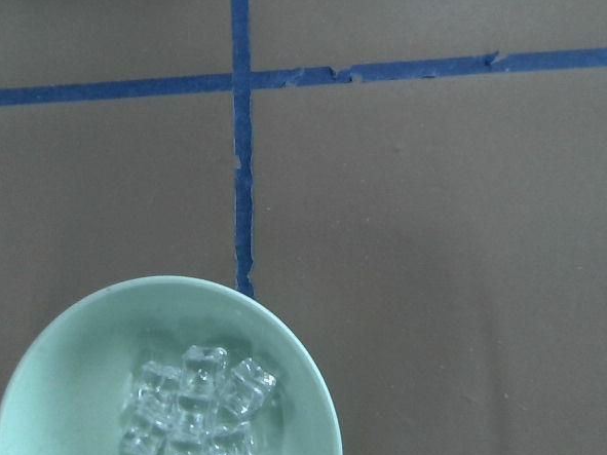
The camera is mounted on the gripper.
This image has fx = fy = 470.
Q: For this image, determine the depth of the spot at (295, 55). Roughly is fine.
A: 26 cm
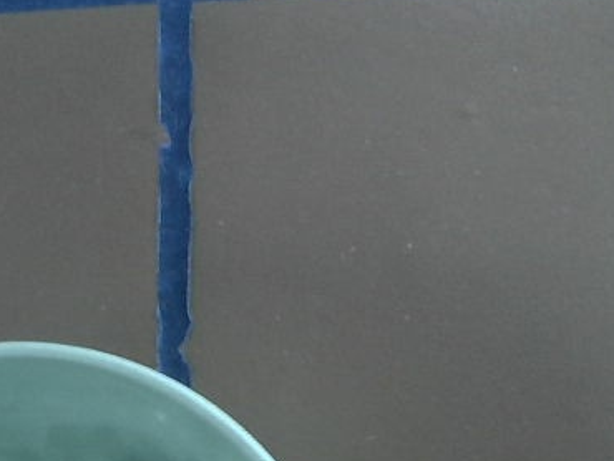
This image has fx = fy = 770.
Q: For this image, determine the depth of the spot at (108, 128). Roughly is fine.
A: 22 cm
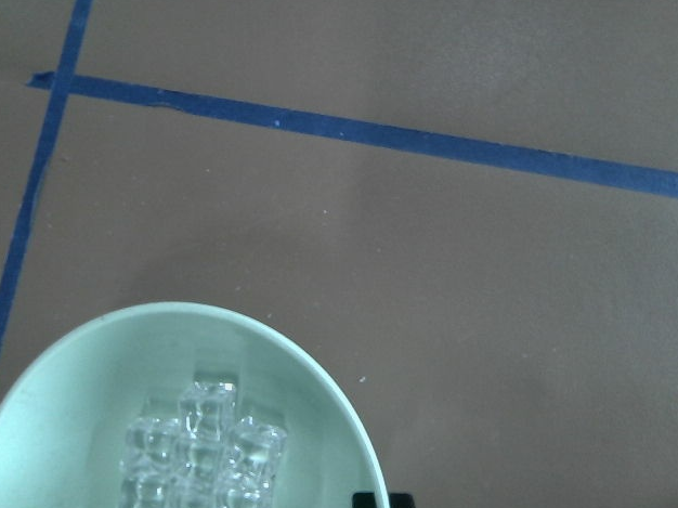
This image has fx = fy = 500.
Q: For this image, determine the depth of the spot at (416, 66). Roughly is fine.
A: 22 cm
